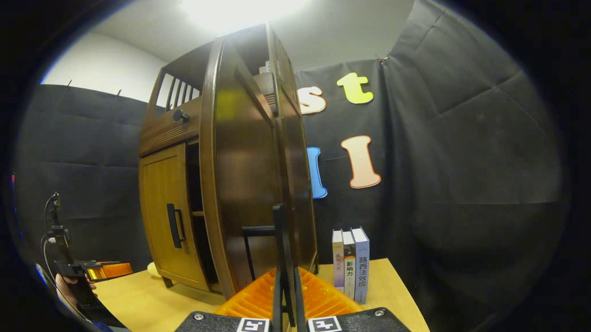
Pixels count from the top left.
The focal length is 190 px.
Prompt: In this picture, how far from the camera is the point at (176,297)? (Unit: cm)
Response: Roughly 37 cm.

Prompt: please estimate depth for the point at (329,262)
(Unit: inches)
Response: Roughly 31 in.

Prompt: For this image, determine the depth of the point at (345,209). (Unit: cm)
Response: Roughly 84 cm.

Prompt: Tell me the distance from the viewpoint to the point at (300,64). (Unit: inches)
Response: Roughly 44 in.

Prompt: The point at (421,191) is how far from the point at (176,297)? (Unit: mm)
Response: Roughly 1068 mm.

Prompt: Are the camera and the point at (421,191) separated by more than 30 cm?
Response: Yes.

